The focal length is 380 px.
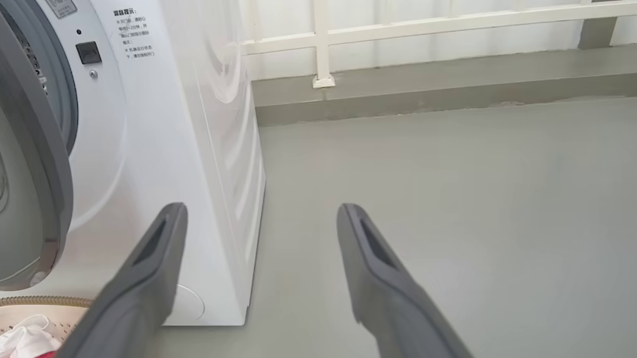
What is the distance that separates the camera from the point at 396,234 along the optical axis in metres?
0.82

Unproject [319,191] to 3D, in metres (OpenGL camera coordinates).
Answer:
(-0.004, -0.032, -0.961)

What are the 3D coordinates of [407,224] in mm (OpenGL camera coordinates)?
(182, -96, -849)

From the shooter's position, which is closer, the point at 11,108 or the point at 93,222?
the point at 11,108

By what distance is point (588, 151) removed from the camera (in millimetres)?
1051

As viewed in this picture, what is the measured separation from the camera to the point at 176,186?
44.4 cm

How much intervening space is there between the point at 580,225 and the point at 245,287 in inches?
26.10

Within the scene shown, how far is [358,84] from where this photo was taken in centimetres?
135.4

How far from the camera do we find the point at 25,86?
0.818 ft

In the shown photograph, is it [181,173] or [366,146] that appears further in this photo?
[366,146]

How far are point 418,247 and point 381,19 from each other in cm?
87.3

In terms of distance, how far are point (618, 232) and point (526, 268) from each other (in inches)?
8.47

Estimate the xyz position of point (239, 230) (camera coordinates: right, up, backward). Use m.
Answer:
(-0.131, -0.084, -0.608)

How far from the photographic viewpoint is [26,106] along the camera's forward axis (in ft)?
0.83

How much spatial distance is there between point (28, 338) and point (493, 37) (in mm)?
1587

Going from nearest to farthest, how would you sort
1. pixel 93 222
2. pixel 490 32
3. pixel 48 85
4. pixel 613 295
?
pixel 48 85 < pixel 93 222 < pixel 613 295 < pixel 490 32

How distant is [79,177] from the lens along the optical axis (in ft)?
1.47

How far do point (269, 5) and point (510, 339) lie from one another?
3.803ft

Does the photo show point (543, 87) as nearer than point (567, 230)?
No

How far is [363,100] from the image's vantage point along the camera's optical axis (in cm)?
126.6

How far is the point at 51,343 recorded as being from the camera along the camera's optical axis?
416 millimetres

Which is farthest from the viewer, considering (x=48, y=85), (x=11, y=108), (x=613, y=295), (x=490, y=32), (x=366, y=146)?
(x=490, y=32)

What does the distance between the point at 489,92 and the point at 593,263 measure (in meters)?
0.67
